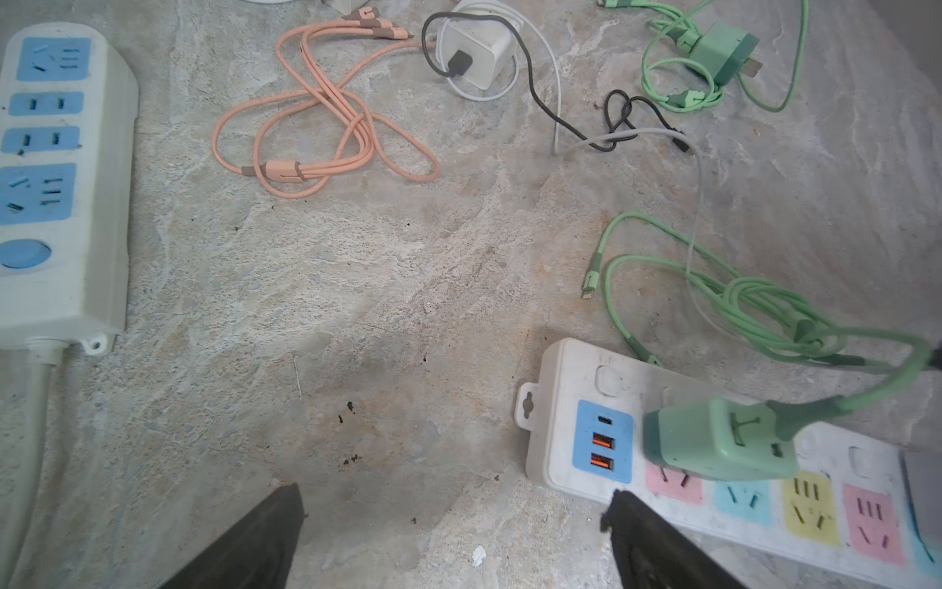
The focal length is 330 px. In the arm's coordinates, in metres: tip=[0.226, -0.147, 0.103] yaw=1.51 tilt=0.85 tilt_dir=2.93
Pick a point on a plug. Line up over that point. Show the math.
Plug: at (714, 439)
Where the gripper would land: (422, 478)
Offset right in the image ≈ 0.117 m
Offset up in the image ≈ 0.016 m
Image right, in the arm's axes = (cos(yaw), sin(yaw)) = (cos(1.51), sin(1.51)) = (0.061, 0.998)
Image up, in the arm's axes = (-sin(yaw), cos(yaw)) = (-0.998, 0.061)
Move = offset right · image right + offset up · image up = 0.117 · (0.061, 0.998) + 0.016 · (-0.998, 0.061) = (-0.009, 0.118) m
Goal = tip + move = (0.226, -0.147) + (-0.009, 0.118) = (0.217, -0.029) m
Distance to move = √((-0.009)² + 0.118²) = 0.118 m
Lined up before moving (within 0.02 m)? 0.118 ≥ 0.02, so no
